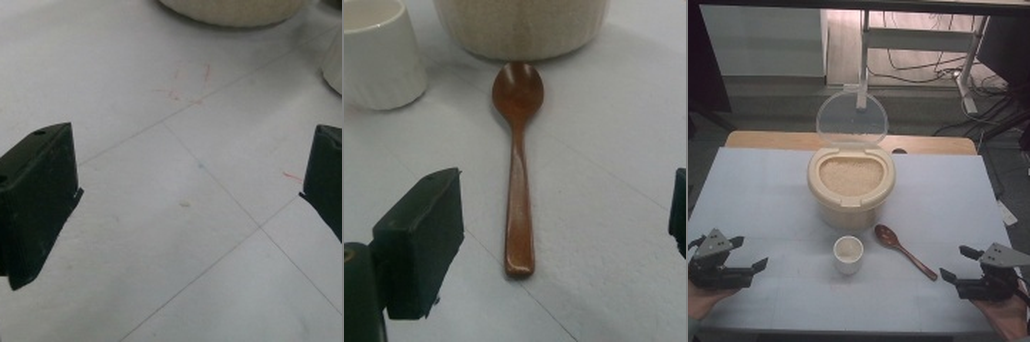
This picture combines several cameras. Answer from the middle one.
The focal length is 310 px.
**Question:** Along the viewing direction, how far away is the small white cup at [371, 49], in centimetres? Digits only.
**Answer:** 21.8

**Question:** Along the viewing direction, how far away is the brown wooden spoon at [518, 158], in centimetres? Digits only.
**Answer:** 20.9

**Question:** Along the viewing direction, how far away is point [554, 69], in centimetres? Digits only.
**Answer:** 28.7

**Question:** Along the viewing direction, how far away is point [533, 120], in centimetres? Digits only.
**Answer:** 24.3

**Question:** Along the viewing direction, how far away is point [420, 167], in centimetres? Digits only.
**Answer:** 21.9

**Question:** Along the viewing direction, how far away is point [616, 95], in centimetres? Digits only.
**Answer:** 25.5

